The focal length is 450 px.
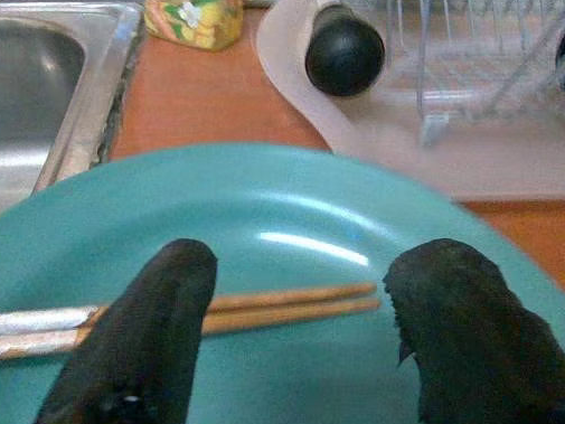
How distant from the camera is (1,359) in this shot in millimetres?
147

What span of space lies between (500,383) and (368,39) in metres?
0.218

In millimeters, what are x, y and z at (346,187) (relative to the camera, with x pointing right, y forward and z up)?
(27, 196, 11)

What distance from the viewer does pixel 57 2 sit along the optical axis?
0.408 metres

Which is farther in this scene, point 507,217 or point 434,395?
point 507,217

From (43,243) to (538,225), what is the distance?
22.8cm

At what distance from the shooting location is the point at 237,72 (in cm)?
33.7

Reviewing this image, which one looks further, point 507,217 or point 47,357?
point 507,217

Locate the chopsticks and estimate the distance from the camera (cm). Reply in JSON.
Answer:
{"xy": [248, 309], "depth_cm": 16.5}

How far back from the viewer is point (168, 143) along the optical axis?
0.882ft

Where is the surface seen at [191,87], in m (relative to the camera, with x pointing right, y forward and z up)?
(-0.065, 0.317, 0.088)

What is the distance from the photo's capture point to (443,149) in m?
0.257

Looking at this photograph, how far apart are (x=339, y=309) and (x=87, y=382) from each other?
12.3 centimetres

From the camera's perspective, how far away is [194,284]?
8.5cm

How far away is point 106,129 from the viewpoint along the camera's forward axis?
0.271 meters

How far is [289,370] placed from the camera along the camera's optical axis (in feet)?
0.513

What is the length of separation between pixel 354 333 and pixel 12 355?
0.114m

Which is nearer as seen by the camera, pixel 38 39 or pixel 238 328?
pixel 238 328
